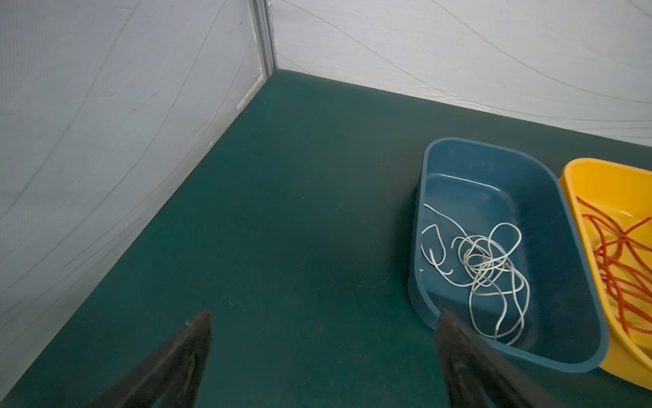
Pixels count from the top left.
The hand is nearer to either the yellow bin near (585, 179) or the blue plastic tub near (483, 183), and that one is the blue plastic tub.
